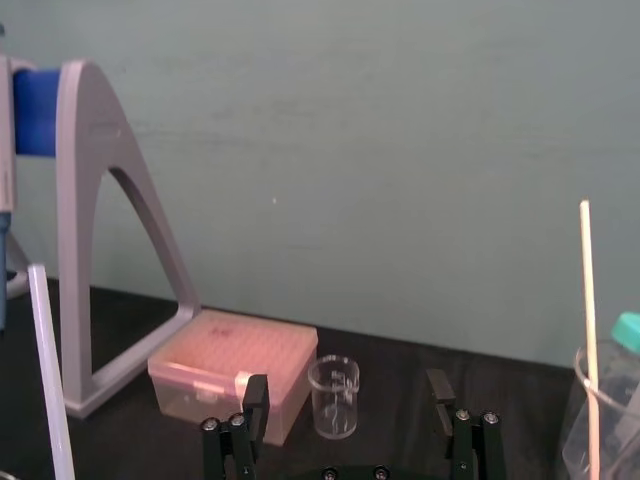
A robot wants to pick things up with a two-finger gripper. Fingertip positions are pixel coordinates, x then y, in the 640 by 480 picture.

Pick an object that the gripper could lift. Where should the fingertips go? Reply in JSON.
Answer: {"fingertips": [[314, 438], [377, 388]]}

